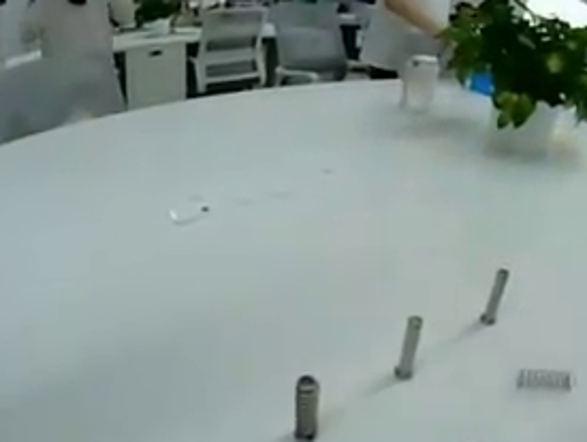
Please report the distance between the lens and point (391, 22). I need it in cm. About 164.8 centimetres from the camera.
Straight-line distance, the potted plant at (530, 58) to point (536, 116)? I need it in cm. Approximately 13.3 centimetres.
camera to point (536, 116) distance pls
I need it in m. It's roughly 0.794 metres from the lens.
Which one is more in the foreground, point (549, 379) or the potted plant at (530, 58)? Point (549, 379) is closer.
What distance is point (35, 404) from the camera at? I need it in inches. It's 11.9 inches away.
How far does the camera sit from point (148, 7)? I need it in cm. It's about 329.0 centimetres away.
